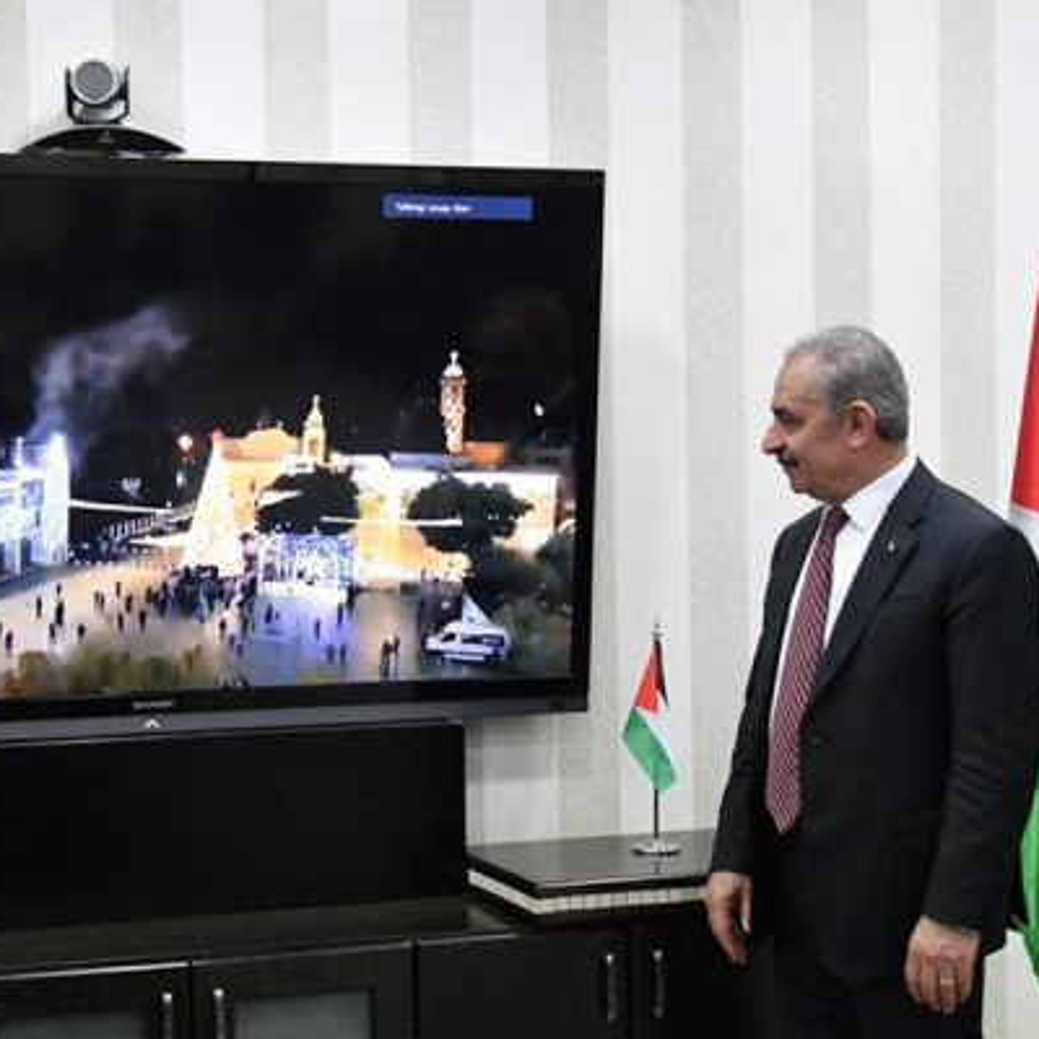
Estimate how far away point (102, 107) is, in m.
3.508
